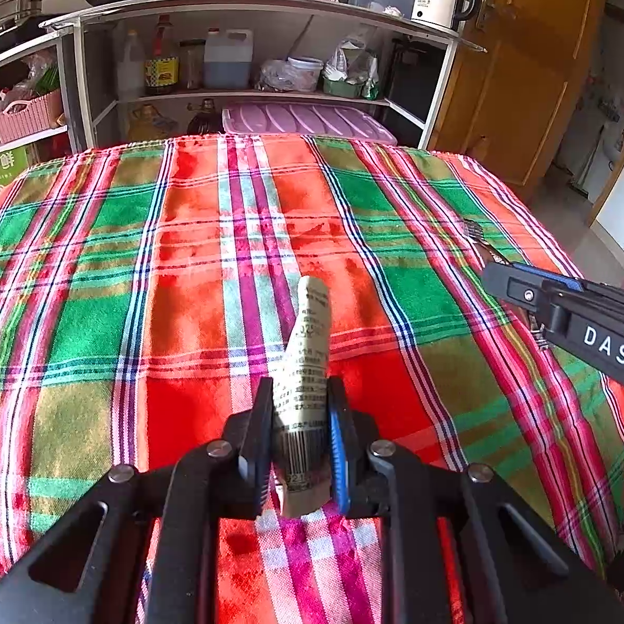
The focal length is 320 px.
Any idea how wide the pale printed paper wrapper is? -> 1.6 cm
